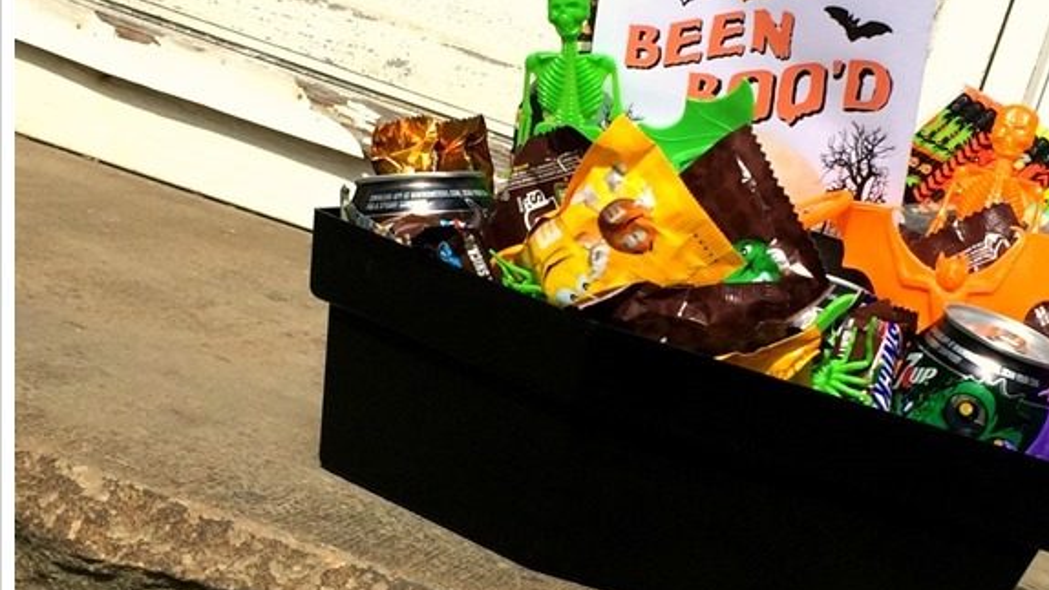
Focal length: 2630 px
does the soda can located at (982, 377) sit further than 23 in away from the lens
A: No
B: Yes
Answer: B
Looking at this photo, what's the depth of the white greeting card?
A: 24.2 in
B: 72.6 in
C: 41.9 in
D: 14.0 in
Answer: C
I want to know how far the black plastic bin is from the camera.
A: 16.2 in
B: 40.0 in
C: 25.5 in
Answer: B
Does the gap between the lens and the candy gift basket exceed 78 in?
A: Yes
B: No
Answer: B
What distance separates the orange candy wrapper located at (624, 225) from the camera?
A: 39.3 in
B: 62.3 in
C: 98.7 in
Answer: A
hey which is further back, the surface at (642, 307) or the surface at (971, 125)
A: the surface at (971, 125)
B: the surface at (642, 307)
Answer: A
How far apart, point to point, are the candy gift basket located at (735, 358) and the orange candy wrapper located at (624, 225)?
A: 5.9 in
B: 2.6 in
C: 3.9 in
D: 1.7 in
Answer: B
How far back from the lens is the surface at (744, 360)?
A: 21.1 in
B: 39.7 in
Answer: B
